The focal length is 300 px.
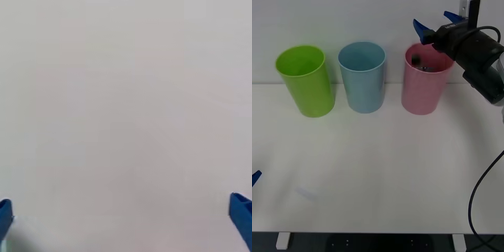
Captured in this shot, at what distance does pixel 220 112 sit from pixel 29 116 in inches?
6.33

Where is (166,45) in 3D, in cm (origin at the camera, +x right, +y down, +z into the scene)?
(2.7, -5.4, 20.1)

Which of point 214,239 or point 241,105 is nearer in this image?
point 241,105

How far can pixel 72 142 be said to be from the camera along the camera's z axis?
9.99 inches

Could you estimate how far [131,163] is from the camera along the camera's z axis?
0.774 ft

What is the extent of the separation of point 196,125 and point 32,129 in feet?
0.476

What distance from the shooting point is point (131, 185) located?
244 mm

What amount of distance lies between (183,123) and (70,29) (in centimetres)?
10.9

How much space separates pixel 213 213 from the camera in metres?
0.221

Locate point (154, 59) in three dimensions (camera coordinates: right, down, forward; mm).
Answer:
(19, -45, 206)

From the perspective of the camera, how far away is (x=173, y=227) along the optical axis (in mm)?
241

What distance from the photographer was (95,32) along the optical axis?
8.56 inches

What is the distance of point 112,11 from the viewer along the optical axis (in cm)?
20.9

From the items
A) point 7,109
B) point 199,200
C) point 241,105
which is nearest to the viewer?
point 241,105

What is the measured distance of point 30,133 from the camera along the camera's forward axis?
0.271 metres

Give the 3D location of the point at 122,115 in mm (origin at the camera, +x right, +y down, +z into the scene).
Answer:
(-3, -8, 226)

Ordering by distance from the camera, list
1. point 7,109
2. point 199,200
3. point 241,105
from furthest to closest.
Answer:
point 7,109, point 199,200, point 241,105

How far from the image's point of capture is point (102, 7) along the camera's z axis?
211 millimetres

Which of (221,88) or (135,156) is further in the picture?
(135,156)

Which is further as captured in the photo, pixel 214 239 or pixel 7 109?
pixel 7 109

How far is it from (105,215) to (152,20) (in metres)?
0.167

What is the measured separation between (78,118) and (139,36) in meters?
0.081

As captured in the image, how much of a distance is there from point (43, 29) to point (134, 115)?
99mm
